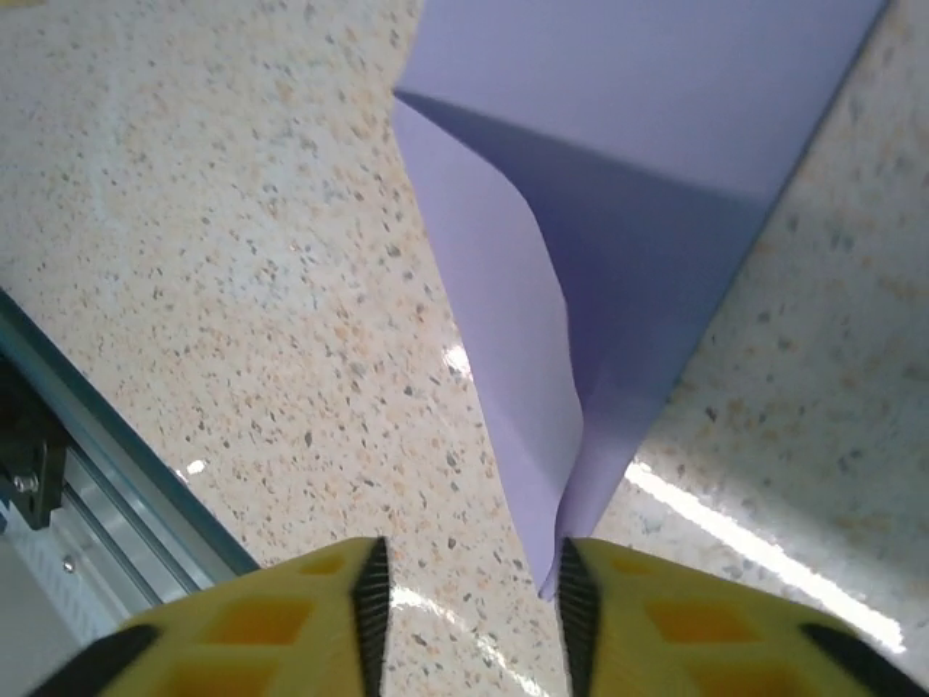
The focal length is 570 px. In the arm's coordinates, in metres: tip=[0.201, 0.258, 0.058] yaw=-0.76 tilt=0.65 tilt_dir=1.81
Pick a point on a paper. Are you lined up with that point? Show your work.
Paper: at (601, 151)
Spot straight below the gripper: (590, 474)
Offset right in the picture ≈ 0.003 m
Offset up in the picture ≈ 0.074 m
Picture right, in the arm's axes = (cos(yaw), sin(yaw)) = (cos(-0.76), sin(-0.76)) = (0.725, -0.689)
Picture up, in the arm's axes = (-sin(yaw), cos(yaw)) = (0.689, 0.725)
Move = offset right × picture right + offset up × picture up = 0.003 × (0.725, -0.689) + 0.074 × (0.689, 0.725) = (0.053, 0.052) m
Target = tip + move = (0.201, 0.258) + (0.053, 0.052) = (0.254, 0.310) m
Length of the move = √(0.053² + 0.052²) = 0.074 m
Lined up (within 0.02 m)? 0.074 ≥ 0.02, so no
